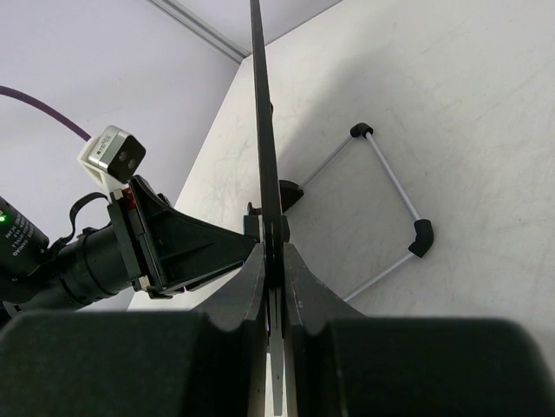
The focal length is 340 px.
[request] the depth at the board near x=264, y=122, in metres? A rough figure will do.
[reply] 0.14
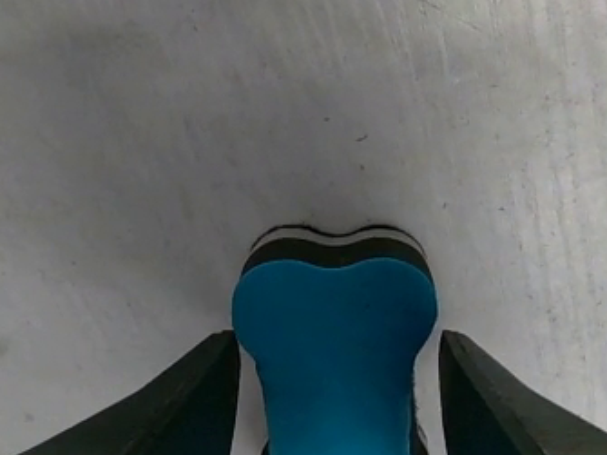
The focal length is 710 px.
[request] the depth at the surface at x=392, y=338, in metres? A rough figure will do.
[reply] 0.13
